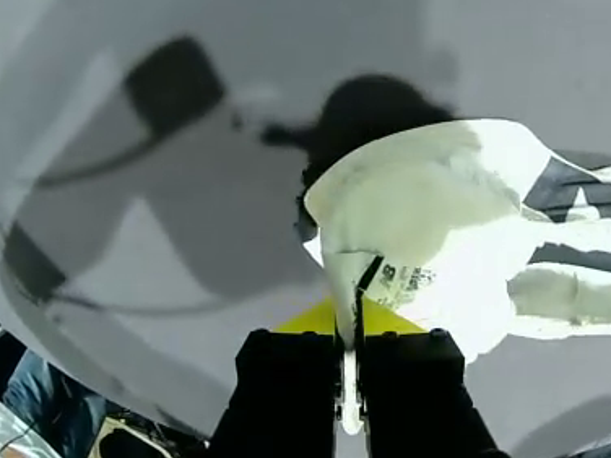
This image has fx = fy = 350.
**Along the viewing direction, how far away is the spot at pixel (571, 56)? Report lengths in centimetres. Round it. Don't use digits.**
Fifteen centimetres

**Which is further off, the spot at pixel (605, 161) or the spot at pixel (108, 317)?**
The spot at pixel (108, 317)

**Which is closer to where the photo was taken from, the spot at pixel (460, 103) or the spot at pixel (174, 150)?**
The spot at pixel (460, 103)

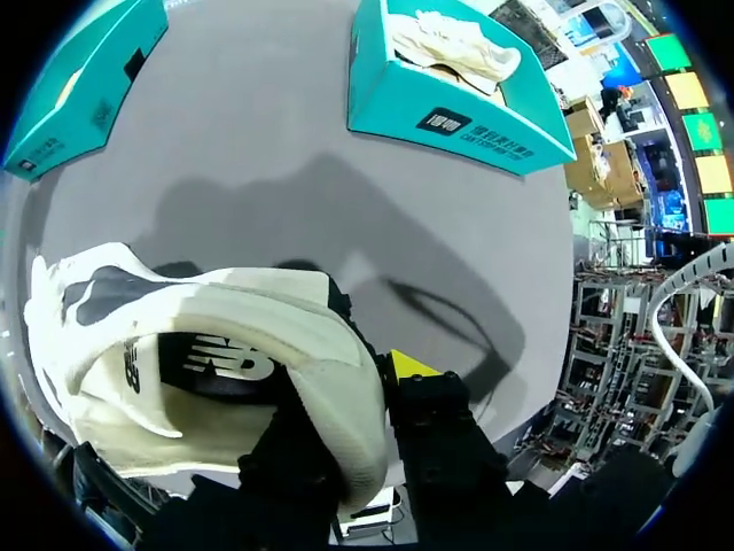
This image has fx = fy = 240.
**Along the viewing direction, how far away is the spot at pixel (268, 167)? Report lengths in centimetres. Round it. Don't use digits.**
Twenty-six centimetres

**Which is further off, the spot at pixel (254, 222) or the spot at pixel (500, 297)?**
The spot at pixel (500, 297)

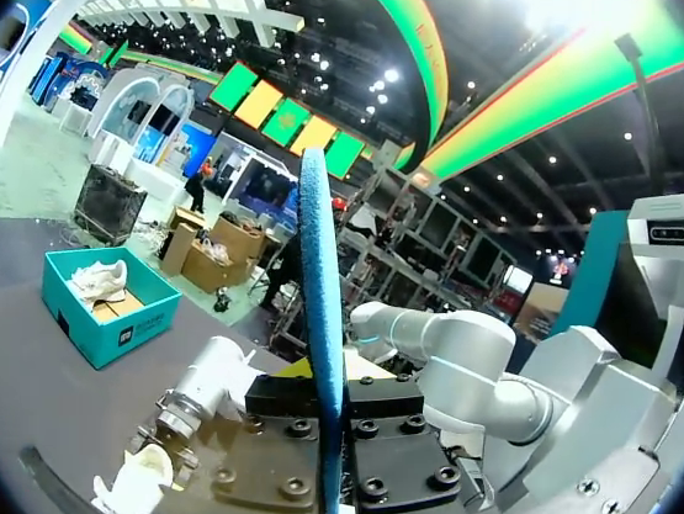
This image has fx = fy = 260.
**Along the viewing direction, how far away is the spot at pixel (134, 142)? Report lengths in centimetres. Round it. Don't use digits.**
Three hundred seventy-five centimetres

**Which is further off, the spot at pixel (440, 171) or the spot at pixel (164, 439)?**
The spot at pixel (440, 171)

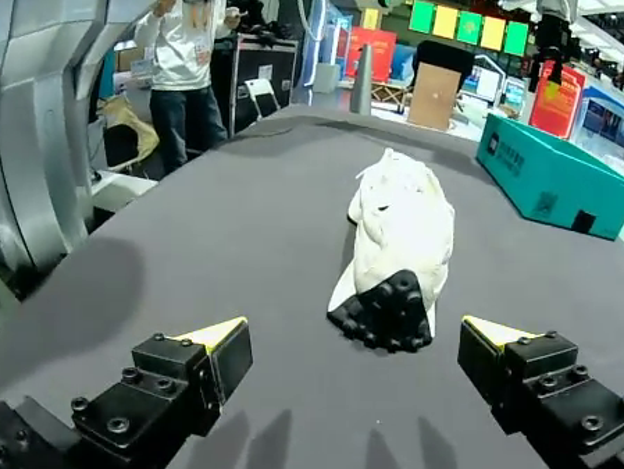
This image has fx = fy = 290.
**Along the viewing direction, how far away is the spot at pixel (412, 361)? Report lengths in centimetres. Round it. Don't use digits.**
Twenty-one centimetres

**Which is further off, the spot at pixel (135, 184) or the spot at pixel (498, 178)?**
The spot at pixel (135, 184)

